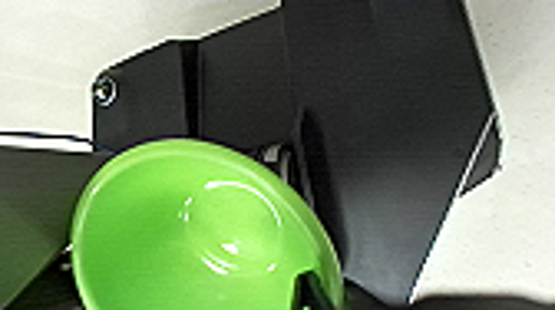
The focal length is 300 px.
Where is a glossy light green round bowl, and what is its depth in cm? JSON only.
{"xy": [199, 235], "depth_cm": 17.9}
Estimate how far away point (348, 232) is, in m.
0.373
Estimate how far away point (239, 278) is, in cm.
17.2
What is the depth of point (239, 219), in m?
0.170
